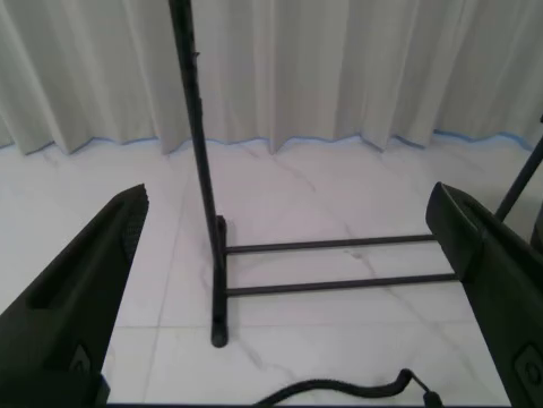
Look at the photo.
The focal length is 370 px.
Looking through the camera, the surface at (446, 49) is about 123.1 centimeters away.
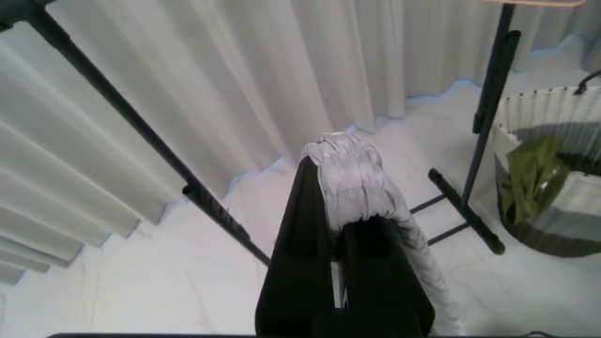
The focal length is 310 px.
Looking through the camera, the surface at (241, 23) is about 104.4 centimeters away.
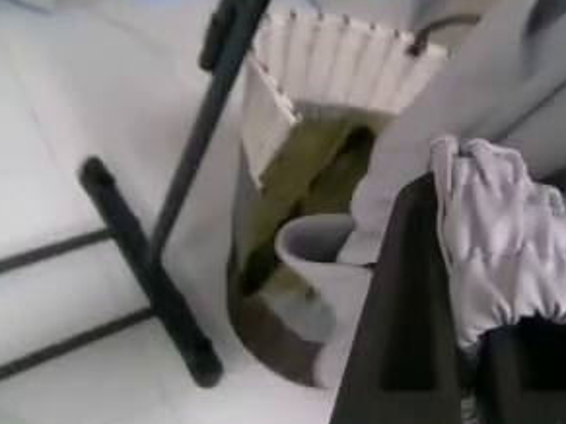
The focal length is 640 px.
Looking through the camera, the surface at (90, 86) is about 120.0 centimeters away.
